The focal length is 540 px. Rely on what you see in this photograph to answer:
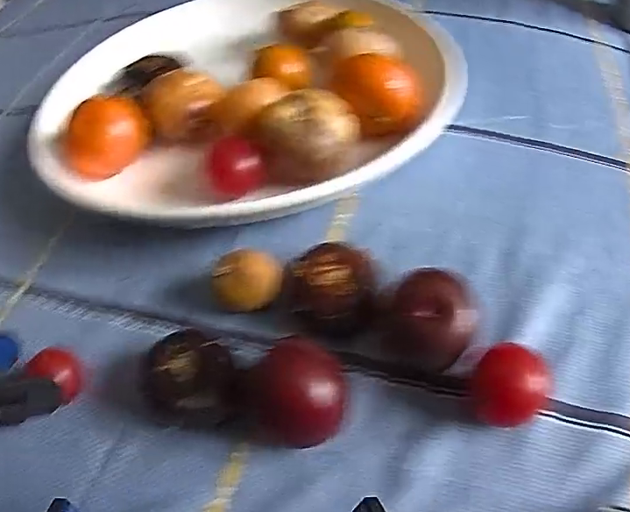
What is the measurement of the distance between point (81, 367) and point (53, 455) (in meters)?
0.044

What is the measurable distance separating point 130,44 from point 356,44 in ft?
0.590

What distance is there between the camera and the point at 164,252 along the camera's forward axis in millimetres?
268

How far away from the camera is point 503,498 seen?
0.175 m

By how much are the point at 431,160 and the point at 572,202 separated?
80 millimetres

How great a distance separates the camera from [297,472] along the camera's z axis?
0.189m

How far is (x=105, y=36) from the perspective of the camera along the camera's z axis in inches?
18.36

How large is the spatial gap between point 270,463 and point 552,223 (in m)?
0.180

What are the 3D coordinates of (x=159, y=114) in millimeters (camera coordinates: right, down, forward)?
(-82, -81, 287)

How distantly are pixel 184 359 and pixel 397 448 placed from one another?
89 millimetres

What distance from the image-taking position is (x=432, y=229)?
260mm

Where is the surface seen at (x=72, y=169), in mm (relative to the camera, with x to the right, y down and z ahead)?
(-133, -53, 281)

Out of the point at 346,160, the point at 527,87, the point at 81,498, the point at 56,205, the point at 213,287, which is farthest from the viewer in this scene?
the point at 527,87

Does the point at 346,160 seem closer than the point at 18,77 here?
Yes

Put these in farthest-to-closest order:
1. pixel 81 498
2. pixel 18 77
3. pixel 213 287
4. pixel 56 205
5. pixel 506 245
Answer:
pixel 18 77, pixel 56 205, pixel 506 245, pixel 213 287, pixel 81 498

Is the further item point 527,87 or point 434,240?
point 527,87

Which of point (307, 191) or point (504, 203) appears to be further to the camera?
point (504, 203)

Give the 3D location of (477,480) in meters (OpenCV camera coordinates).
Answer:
(0.062, 0.078, 0.180)

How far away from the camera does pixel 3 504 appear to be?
18.5 cm

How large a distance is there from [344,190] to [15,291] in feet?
0.605

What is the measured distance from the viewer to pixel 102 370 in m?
0.226

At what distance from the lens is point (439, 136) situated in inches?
12.01

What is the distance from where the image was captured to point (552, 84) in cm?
33.7
